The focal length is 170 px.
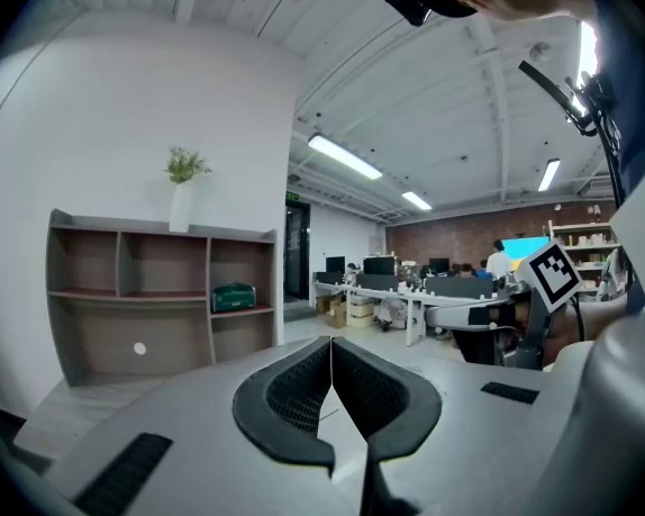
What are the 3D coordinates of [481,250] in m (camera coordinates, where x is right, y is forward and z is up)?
(4.049, 3.370, 0.180)

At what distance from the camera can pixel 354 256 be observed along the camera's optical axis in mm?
4817

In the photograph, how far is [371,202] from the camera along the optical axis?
394.4 centimetres

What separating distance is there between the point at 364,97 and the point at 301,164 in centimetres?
135.5

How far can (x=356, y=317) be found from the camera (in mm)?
3007

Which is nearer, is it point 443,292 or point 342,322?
point 443,292

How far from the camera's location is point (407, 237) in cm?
472.5

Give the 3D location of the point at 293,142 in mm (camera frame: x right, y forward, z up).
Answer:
(-414, 2112, 1639)

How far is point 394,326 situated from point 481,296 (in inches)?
65.18

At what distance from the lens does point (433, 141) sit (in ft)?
5.998

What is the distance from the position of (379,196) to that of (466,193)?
2140 mm

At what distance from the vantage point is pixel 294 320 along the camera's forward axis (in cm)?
337.5

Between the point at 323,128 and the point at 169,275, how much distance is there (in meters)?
2.300

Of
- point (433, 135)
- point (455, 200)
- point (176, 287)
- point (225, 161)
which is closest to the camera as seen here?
point (176, 287)

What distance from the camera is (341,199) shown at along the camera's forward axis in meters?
4.154

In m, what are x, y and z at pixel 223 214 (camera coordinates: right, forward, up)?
(-0.434, 0.670, 0.189)

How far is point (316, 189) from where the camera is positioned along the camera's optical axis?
147.13 inches

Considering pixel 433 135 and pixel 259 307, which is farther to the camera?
pixel 433 135

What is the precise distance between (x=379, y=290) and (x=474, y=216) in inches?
141.94

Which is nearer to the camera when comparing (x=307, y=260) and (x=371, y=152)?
(x=371, y=152)

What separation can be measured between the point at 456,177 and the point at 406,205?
1.718m

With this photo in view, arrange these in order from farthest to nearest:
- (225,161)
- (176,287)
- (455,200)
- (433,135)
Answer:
(455,200), (433,135), (225,161), (176,287)

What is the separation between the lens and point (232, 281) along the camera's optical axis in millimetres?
687
